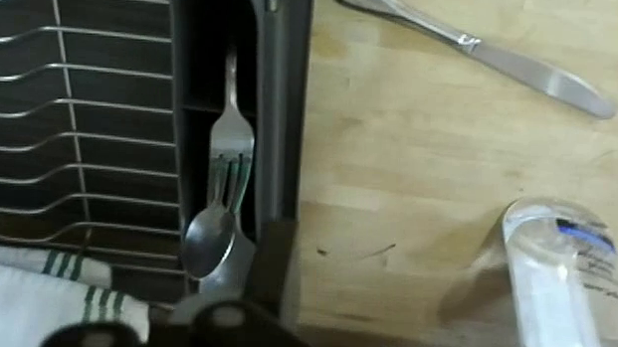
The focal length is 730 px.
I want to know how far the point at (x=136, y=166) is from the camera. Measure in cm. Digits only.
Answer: 62.0
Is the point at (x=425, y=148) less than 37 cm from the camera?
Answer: nope
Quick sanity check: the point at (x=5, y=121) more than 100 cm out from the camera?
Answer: nope
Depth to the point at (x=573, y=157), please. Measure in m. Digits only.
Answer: 0.611
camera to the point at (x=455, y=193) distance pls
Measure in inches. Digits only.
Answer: 25.5
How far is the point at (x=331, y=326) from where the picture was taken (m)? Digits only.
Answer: 0.758
